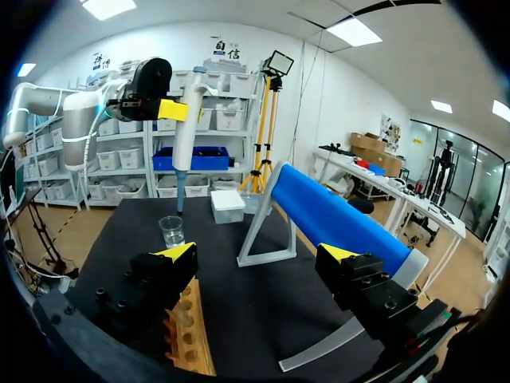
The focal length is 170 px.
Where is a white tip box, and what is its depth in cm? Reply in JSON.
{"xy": [229, 206], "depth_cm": 55.4}
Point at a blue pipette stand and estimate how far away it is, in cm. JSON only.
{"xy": [335, 219], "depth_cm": 18.1}
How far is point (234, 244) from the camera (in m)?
0.473
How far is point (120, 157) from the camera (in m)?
1.422
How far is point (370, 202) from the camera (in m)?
1.294
